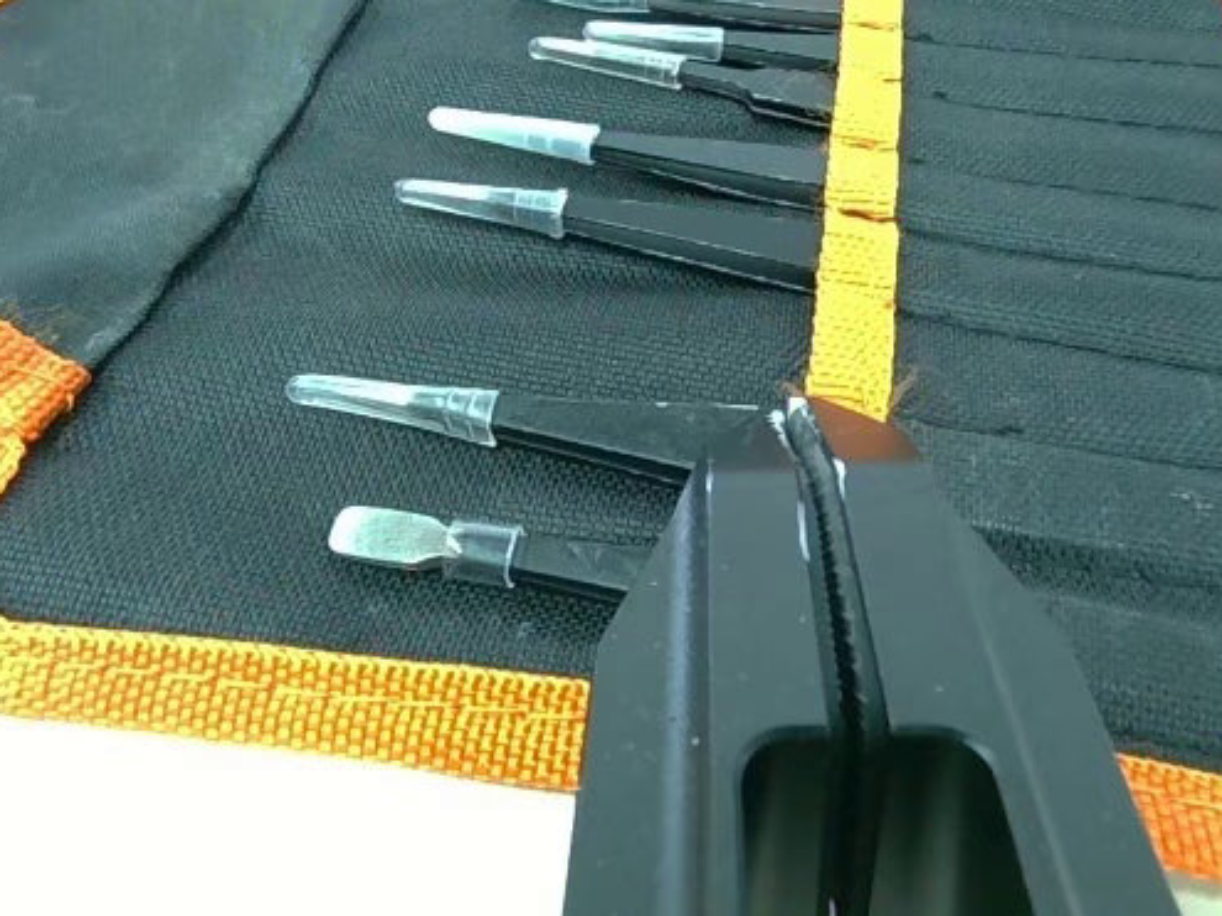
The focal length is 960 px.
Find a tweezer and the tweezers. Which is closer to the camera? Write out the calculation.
Tweezer: at (786, 176), depth ≈ 14.8 cm
Tweezers: at (731, 6), depth ≈ 17.7 cm
Depths: 14.8 < 17.7
Closer: tweezer
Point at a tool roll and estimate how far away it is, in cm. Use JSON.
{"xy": [166, 114], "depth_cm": 16.2}
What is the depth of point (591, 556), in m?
0.110
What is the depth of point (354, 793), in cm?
10.0
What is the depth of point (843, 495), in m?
0.075
